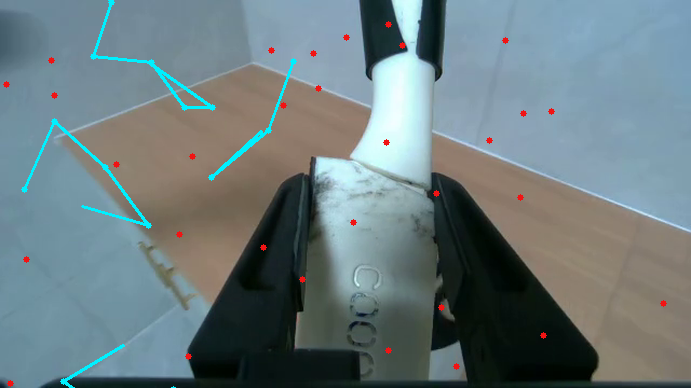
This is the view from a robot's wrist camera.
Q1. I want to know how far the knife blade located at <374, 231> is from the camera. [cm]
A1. Around 11.3 centimeters.

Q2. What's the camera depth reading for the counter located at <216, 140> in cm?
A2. Around 82.6 centimeters.

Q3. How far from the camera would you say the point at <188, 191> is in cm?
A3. Around 69.2 centimeters.

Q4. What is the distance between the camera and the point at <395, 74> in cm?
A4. Around 12.1 centimeters.

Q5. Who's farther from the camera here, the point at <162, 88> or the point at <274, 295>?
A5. The point at <162, 88>.

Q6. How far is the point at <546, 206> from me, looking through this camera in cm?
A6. Around 63.8 centimeters.

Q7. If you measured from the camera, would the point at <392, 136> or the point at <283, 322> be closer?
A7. The point at <283, 322>.

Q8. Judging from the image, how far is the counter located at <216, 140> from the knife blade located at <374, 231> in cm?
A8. Around 78.6 centimeters.

